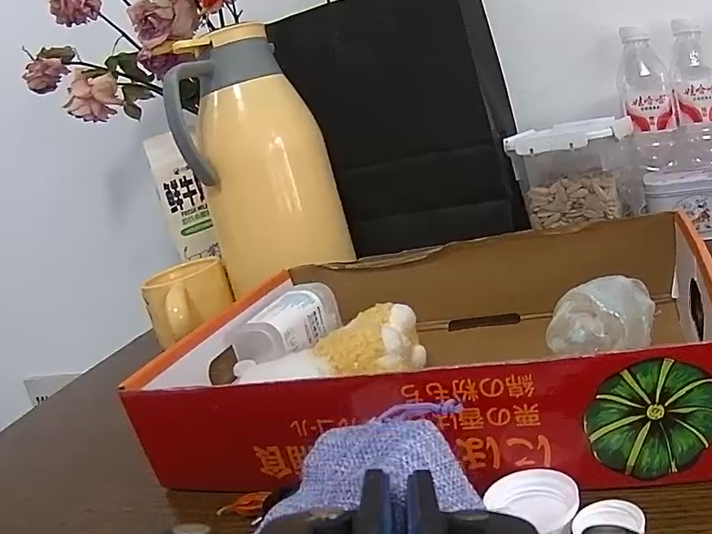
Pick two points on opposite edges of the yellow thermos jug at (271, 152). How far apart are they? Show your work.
Actual span: about 12.2 cm
Opposite edges: (207, 170), (322, 138)
Apparent span = sqrt((322 - 207)^2 + (170 - 138)^2) = 119 px
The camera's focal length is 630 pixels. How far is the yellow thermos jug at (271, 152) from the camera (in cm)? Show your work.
Depth = focal length * actual span / apparent span = 630 * 12.2 / 119 = 64.6 cm
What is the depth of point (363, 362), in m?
0.36
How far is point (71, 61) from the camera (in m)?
0.73
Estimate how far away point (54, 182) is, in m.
1.05
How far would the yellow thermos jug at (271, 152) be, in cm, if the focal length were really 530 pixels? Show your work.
Depth = focal length * actual span / apparent span = 530 * 12.2 / 119 = 54.3 cm
